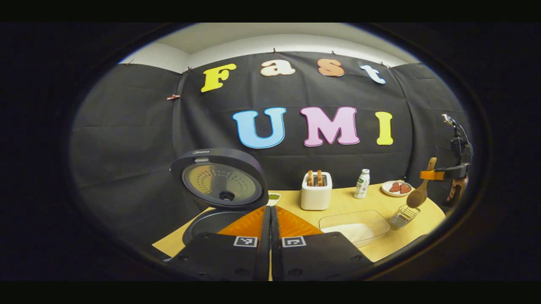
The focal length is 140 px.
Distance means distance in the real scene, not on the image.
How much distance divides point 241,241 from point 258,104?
0.846m

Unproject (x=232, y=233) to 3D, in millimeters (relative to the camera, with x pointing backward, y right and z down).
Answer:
(-80, -27, 64)

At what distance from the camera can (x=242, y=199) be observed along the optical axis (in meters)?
0.357

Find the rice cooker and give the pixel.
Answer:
(211,223)

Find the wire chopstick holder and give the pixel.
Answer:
(403, 216)

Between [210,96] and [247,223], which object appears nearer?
[247,223]

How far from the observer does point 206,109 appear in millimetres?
828

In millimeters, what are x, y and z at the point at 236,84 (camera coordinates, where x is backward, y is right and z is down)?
(-768, -221, -546)

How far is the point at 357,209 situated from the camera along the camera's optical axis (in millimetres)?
476

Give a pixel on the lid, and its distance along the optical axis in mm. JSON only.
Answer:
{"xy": [219, 179], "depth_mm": 317}

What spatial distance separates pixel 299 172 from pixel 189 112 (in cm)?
94.7

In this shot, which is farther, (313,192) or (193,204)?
(193,204)

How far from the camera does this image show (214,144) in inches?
34.80

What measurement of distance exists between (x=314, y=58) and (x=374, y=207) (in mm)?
1084

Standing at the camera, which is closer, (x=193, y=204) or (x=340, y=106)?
(x=340, y=106)

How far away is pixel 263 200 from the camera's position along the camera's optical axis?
1.097ft

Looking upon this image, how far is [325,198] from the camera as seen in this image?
52.1 centimetres

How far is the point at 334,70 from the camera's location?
25.33 inches

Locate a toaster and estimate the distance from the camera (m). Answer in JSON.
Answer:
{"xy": [316, 192], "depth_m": 0.522}

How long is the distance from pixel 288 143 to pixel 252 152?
0.239m

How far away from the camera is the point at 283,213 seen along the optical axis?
11.8cm
